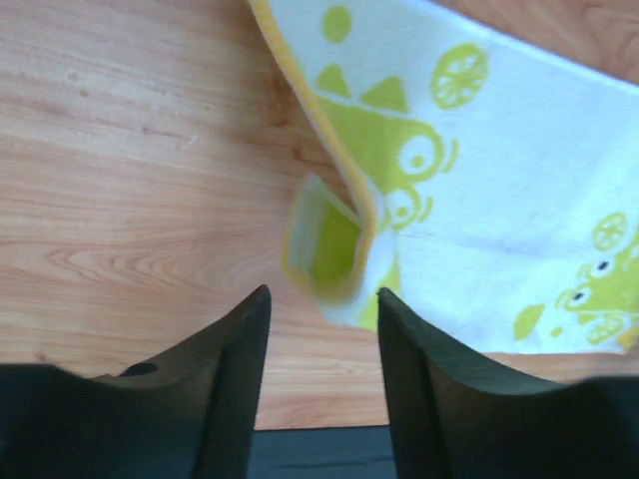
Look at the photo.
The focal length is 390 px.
Q1. Compare the depth of the spot at x=240, y=288 and the spot at x=344, y=149. Which is farther? Tell me briefly.
A1. The farther one is the spot at x=240, y=288.

Q2. What distance separates the spot at x=350, y=459 from the camera? (Unit: meters) Tell me briefly.
A2. The camera is 0.416 meters from the spot at x=350, y=459.

Q3. camera to the spot at x=545, y=33 distance pls
(Unit: meters) Tell me briefly.
A3. Maybe 0.210 meters.

Q4. Would you say the spot at x=469, y=305 or the spot at x=22, y=228 is farther from the camera? Tell me briefly.
A4. The spot at x=469, y=305, by depth.

Q5. Estimate the distance from the camera to the spot at x=498, y=183. (Unit: meters) Tell me briefly.
A5. I'd estimate 0.260 meters.

Q6. Distance, the spot at x=350, y=459 to the spot at x=22, y=228? (Unit: meters) Tell me briefly.
A6. It comes to 0.373 meters.

Q7. how far apart the spot at x=498, y=183 and the spot at x=240, y=288
(Unit: meters) Tell me briefly.
A7. They're about 0.186 meters apart.

